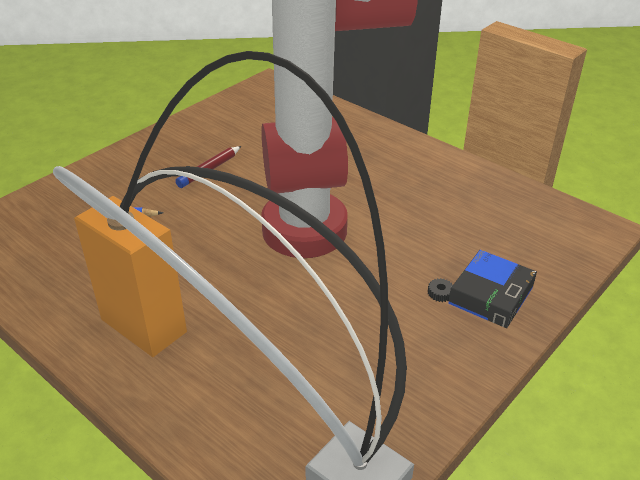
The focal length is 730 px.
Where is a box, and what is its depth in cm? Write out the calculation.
Position in the image: (492, 288)
Endpoints: (461, 274), (523, 300)
Span in the image = √((523 − 461)² + (300 − 274)²) = 67 px
Actual span ≈ 7.8 cm
Distance from the camera = focal length × actual span ÷ span in the image = 730 × 7.8 ÷ 67 = 85.0 cm
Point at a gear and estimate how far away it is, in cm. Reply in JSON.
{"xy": [439, 290], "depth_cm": 87.4}
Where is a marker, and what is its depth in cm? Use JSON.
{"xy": [210, 163], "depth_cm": 107.9}
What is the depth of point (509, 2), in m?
3.681
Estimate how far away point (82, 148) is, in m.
2.885
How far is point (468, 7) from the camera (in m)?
3.681
